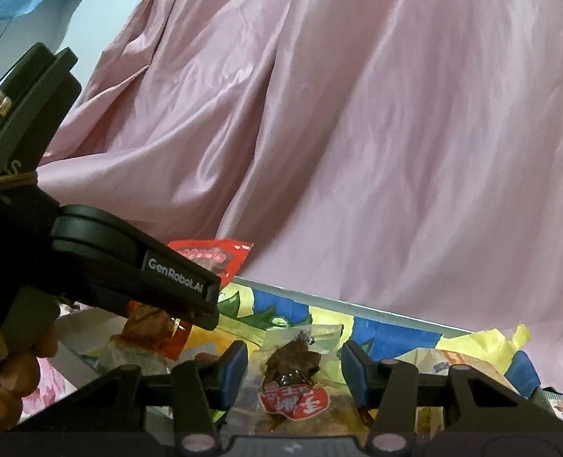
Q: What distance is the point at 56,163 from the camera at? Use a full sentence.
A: The camera is separated from the point at 56,163 by 31.2 cm.
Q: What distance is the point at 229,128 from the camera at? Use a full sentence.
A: The camera is separated from the point at 229,128 by 38.2 cm.
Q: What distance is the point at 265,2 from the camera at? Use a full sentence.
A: The camera is separated from the point at 265,2 by 43.7 cm.
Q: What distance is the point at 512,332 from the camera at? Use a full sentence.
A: The camera is separated from the point at 512,332 by 36.1 cm.
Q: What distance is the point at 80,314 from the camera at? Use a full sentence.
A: The camera is separated from the point at 80,314 by 22.5 cm.
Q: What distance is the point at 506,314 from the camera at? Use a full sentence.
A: The camera is separated from the point at 506,314 by 36.2 cm.
